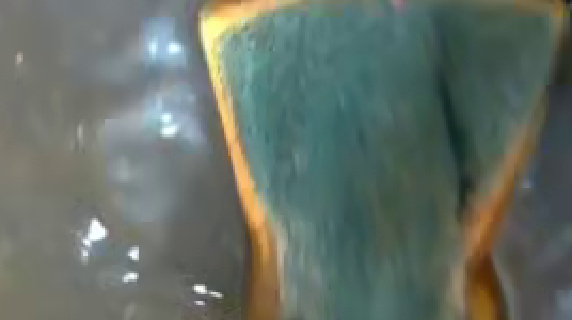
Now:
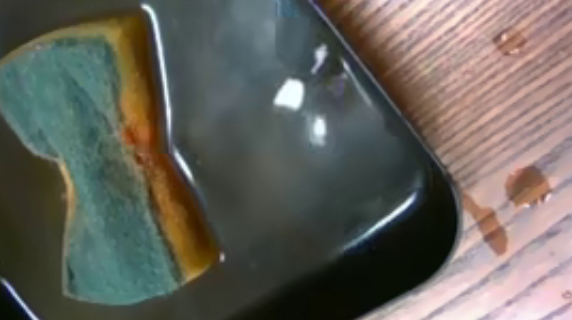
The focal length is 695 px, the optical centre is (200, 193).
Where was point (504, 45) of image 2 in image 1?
out of view
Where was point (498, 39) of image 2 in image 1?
out of view
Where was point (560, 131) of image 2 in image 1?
out of view
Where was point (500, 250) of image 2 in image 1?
out of view
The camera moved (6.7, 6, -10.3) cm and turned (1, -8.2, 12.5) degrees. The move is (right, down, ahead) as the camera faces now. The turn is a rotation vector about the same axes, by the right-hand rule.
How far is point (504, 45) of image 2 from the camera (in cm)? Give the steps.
In image 1: out of view, so can't triangulate
Depth: about 20.3 cm
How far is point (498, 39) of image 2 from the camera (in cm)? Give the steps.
In image 1: out of view, so can't triangulate
Depth: about 20.3 cm
